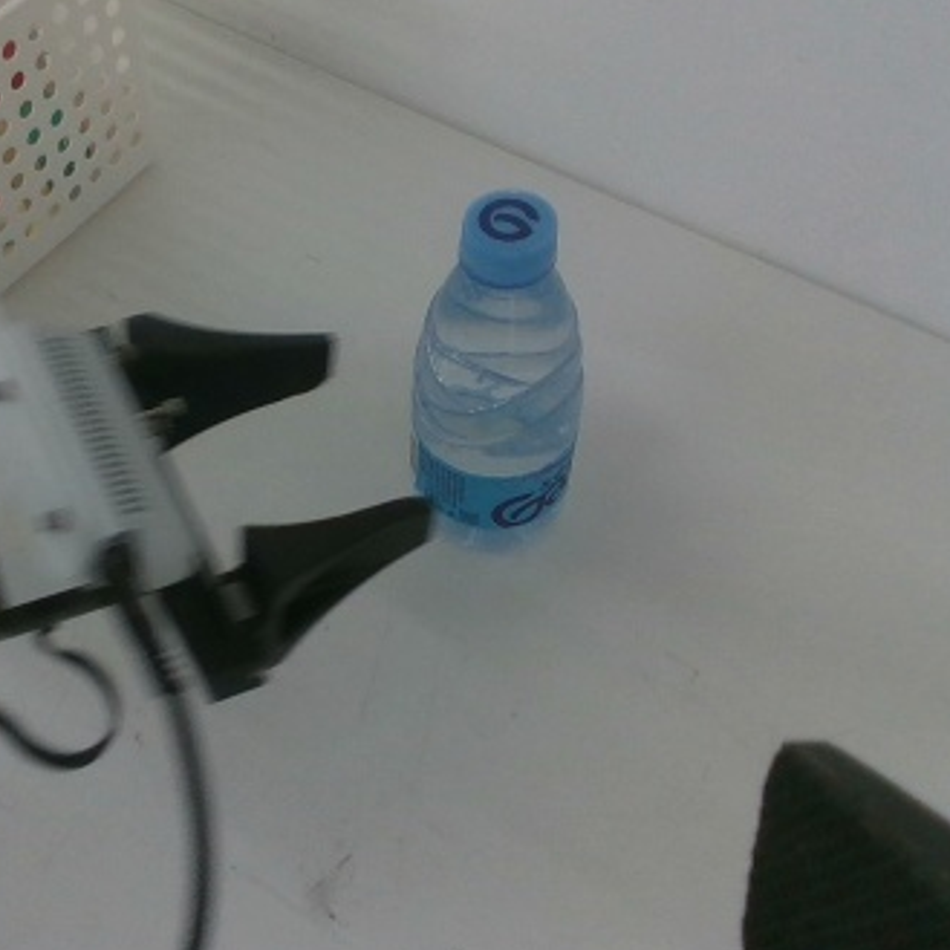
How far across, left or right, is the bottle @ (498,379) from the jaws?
0.070 metres to the right

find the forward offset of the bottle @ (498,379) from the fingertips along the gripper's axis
0.358 metres

